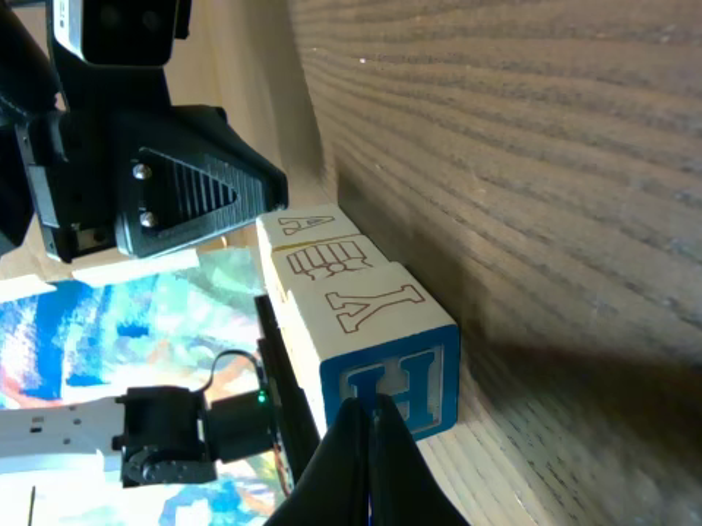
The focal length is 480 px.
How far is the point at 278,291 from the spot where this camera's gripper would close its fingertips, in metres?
0.047

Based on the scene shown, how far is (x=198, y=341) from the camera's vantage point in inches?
42.23

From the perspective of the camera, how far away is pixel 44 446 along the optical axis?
0.391 meters

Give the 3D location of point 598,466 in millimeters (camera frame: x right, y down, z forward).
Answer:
(33, 27, 63)

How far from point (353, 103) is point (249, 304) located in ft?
3.242

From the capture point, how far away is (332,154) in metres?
0.165

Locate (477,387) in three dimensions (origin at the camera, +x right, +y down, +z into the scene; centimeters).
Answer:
(2.5, 2.5, 9.3)

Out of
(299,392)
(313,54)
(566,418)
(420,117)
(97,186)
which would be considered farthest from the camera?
(299,392)

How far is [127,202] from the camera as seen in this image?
206mm

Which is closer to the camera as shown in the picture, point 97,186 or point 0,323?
point 97,186

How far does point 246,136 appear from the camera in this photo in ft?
1.622

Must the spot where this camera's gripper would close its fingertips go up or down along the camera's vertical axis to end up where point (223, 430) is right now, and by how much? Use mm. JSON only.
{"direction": "down", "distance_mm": 128}

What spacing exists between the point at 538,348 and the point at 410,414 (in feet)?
0.127

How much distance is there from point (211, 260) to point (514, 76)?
40.88 inches

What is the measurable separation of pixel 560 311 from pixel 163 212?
0.184 metres

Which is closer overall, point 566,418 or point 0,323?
point 566,418

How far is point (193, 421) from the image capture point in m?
0.462

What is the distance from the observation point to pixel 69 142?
0.624 feet

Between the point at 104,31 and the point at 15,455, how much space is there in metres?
0.352

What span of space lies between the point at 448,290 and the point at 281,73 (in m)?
0.171

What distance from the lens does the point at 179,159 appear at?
0.633 feet

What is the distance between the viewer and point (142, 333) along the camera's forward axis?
1040mm

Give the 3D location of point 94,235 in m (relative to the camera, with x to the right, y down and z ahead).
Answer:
(-0.119, -0.013, 0.220)

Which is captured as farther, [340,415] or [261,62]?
[261,62]

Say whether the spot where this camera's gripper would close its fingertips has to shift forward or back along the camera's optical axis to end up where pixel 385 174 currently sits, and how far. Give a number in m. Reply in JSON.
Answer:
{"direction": "forward", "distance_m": 0.024}

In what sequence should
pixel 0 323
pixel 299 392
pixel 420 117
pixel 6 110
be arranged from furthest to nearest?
pixel 0 323 → pixel 299 392 → pixel 6 110 → pixel 420 117

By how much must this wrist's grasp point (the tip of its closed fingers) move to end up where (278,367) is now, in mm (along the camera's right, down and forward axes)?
(-79, 78, 417)
